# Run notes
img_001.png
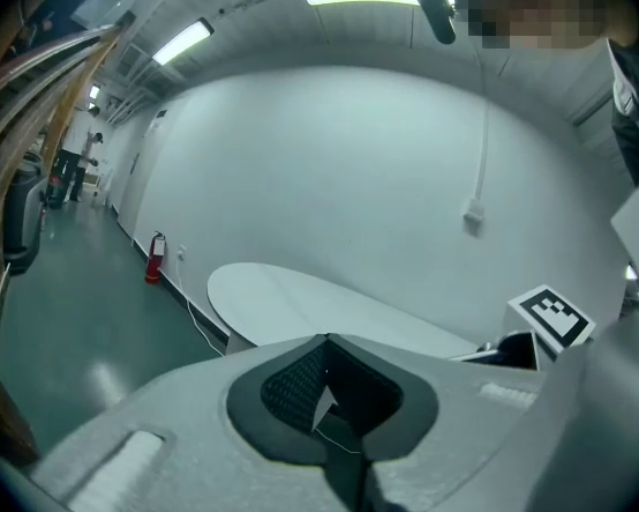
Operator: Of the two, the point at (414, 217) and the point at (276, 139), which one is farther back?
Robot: the point at (276, 139)
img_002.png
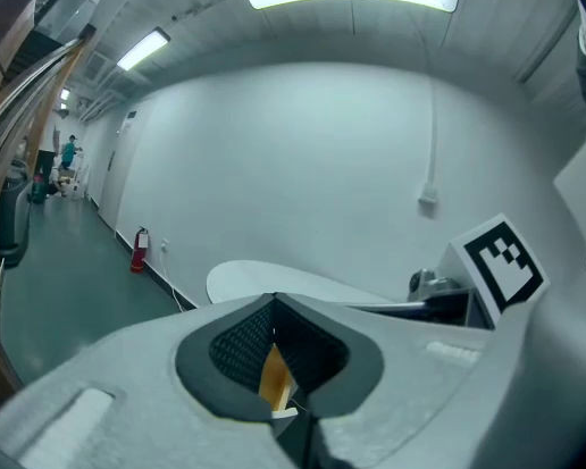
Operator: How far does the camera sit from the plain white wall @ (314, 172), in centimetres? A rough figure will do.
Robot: approximately 98 cm
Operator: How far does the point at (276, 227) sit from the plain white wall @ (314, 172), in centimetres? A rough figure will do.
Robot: approximately 41 cm
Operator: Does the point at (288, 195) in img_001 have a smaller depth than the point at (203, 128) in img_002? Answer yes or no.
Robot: yes
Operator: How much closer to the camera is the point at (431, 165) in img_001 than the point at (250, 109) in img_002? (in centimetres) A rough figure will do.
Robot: 35 cm
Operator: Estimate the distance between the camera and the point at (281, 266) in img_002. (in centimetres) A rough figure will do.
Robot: approximately 91 cm
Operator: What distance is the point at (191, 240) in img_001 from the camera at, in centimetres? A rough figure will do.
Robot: approximately 122 cm
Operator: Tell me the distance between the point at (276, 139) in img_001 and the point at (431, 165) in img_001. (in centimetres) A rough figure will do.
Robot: approximately 97 cm
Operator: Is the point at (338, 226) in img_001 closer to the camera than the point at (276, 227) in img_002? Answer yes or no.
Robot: yes
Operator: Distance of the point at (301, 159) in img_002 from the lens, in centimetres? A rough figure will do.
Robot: approximately 100 cm
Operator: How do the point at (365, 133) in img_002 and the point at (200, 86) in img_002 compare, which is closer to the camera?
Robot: the point at (365, 133) in img_002
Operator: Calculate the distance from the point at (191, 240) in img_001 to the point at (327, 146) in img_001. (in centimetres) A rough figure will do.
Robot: approximately 122 cm
